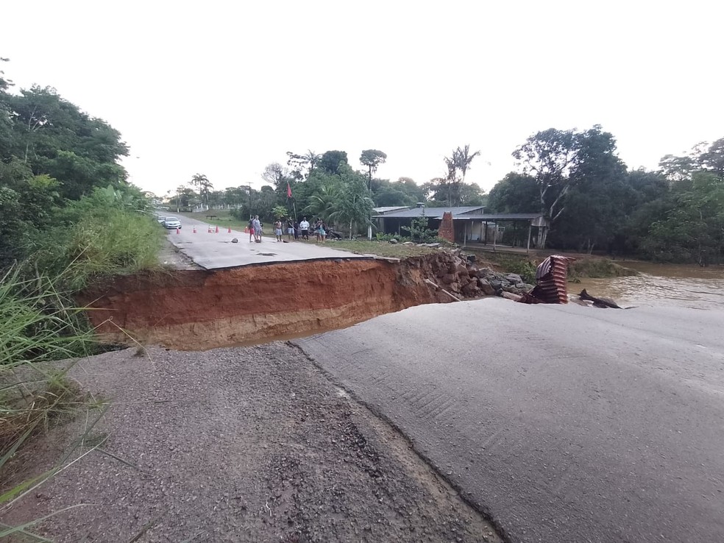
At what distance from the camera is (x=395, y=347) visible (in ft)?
13.3

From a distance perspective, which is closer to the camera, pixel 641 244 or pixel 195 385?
pixel 195 385

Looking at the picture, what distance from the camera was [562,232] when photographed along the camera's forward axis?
79.6 feet

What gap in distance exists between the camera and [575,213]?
75.2ft

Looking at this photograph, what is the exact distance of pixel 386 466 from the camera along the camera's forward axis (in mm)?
2039

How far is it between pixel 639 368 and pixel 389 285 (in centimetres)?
659

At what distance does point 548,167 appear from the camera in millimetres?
24578

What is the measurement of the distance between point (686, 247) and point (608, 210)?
4741 mm

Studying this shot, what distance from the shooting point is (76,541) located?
150 centimetres

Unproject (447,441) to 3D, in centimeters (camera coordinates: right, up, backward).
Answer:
(61, -121, -227)

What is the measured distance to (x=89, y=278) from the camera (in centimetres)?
590

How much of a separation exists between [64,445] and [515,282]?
48.8 ft

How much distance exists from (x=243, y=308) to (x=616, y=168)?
26.8m

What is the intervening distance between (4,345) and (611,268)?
76.9 ft

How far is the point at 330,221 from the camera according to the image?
22531mm

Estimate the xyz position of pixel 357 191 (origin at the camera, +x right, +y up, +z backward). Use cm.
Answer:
(-29, 486, -1950)

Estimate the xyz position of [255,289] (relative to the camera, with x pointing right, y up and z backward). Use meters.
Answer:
(-2.55, -0.43, -7.68)

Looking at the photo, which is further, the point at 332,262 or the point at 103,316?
the point at 332,262

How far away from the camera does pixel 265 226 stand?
32.2 meters

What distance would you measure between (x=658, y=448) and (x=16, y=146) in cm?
2251

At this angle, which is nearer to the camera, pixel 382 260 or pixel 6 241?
pixel 6 241

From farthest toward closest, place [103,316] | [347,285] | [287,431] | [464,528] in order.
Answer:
1. [347,285]
2. [103,316]
3. [287,431]
4. [464,528]

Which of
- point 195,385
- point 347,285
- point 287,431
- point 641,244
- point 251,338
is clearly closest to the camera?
point 287,431
